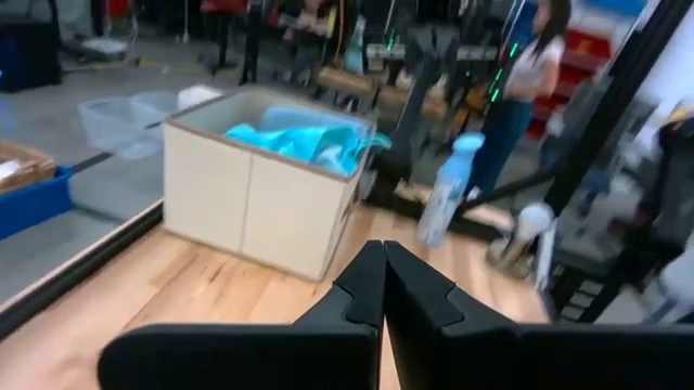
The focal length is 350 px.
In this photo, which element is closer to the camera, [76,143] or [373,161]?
[373,161]

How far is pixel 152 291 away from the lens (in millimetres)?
519

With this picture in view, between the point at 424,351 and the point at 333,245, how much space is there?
21.60 inches

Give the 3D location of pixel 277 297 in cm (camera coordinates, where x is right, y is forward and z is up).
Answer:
(-11.9, 57.0, -16.0)

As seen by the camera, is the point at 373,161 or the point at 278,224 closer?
the point at 278,224

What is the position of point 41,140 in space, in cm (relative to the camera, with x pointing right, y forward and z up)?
(-218.7, 246.1, 41.8)

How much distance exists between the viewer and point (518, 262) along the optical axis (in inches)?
30.73

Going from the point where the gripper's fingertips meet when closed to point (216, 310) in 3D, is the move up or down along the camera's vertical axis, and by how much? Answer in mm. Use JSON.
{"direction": "down", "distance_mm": 147}

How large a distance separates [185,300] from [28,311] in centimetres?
17.6

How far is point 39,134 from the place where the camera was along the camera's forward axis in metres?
2.51

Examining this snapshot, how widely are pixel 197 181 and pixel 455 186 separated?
0.48 meters

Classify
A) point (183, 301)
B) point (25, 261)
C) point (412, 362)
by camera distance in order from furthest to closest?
point (25, 261) → point (183, 301) → point (412, 362)

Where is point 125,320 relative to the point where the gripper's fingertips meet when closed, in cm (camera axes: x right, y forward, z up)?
(-31.2, 35.7, -14.3)

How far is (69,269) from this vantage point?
1.565 feet

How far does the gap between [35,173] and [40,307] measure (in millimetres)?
1817

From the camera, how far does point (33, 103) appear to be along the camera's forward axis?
291.2 cm

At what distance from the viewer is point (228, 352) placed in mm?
35

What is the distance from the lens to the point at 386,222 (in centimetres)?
84.9

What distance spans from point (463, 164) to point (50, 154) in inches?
110.09

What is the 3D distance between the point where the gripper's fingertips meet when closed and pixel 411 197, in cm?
80.4

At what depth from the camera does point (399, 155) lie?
795 millimetres

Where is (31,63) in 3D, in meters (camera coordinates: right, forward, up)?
(-2.796, 3.055, 1.194)

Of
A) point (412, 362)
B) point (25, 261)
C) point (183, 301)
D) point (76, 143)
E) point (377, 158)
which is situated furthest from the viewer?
point (76, 143)

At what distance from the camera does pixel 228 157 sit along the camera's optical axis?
558mm

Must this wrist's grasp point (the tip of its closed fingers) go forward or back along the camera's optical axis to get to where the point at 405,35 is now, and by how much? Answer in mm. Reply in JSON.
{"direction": "forward", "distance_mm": 404}

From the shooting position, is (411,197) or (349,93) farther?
(349,93)

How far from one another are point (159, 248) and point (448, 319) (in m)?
0.64
